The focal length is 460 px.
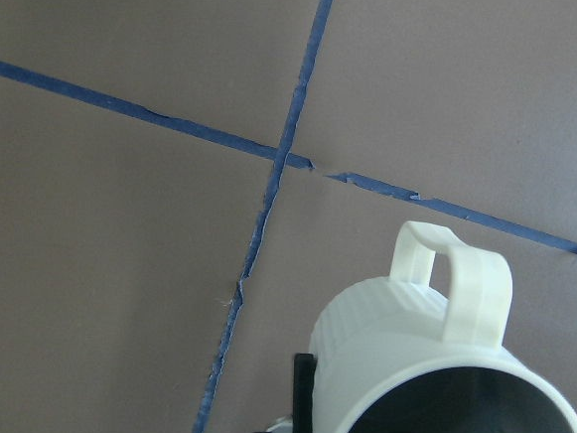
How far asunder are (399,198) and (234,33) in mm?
189

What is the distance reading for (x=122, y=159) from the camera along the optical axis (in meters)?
0.351

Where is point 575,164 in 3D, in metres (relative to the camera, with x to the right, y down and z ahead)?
(0.266, -0.048, 0.421)

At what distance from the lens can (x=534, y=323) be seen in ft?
1.426

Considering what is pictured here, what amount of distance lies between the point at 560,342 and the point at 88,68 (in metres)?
0.482

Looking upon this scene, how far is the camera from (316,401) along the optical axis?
0.163 metres

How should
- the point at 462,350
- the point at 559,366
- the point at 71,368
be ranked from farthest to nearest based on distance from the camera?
the point at 559,366
the point at 71,368
the point at 462,350

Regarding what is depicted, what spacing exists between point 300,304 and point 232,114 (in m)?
0.165

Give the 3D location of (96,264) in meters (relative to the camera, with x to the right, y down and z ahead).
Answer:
(-0.147, 0.037, 0.358)

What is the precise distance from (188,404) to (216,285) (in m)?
0.103

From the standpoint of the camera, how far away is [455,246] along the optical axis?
16.3 centimetres

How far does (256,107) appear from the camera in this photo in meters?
0.364

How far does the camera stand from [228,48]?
1.162 feet

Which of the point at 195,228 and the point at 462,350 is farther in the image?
the point at 195,228

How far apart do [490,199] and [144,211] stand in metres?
0.296

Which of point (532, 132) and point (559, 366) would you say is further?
point (559, 366)

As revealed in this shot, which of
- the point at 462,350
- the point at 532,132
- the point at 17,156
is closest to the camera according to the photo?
the point at 462,350

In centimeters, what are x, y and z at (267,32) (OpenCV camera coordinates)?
(-1.6, -14.3, 35.8)

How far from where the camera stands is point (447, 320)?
152mm

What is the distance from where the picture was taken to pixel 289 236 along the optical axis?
38.2 centimetres

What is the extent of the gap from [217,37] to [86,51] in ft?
0.312

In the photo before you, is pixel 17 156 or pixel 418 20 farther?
pixel 418 20

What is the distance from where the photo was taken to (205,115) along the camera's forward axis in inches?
14.08
